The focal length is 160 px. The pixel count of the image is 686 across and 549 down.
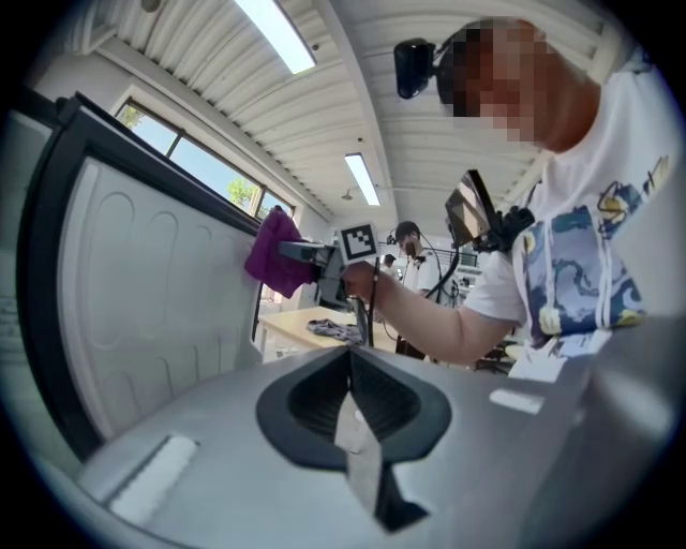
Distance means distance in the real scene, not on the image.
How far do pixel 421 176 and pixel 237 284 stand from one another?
2.445 meters

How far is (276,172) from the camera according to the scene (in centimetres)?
224.3

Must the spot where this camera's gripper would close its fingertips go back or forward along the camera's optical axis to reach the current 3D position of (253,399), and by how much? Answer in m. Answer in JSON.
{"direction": "back", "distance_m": 0.061}

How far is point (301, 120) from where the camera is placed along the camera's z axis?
54.44 inches

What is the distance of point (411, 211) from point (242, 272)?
3284 mm

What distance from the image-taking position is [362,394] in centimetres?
8.7

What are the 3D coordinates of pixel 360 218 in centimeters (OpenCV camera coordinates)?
(43.5, -116.3, 364.7)

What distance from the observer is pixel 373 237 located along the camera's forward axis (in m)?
0.266

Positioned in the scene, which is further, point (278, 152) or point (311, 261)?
point (278, 152)

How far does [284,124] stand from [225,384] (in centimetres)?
229.1

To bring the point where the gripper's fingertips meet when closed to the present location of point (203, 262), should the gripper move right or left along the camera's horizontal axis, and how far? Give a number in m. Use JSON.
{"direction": "left", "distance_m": 0.204}

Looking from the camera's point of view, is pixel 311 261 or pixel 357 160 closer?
pixel 311 261

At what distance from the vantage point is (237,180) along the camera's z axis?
2107mm

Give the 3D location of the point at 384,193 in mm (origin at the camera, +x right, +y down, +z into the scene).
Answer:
(706, -1248, 2520)

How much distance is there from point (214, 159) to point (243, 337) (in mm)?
2690

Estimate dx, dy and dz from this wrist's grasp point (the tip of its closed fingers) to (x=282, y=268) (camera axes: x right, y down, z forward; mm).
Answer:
(-124, -53, 195)

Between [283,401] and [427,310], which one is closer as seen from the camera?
[283,401]

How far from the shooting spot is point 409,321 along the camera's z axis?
0.929ft

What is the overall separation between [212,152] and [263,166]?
2.507 ft

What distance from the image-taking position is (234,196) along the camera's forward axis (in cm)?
214.9

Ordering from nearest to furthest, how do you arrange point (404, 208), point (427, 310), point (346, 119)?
point (427, 310) → point (346, 119) → point (404, 208)

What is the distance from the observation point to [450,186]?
189.5 cm

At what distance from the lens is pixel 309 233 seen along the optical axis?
11.195 ft

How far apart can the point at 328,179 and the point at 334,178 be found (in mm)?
131

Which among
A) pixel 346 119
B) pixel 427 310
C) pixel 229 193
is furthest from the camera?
pixel 229 193

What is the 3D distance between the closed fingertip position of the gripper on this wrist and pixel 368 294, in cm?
20.1

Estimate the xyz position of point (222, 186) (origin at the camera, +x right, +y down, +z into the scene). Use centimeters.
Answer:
(-176.1, -121.6, 192.6)
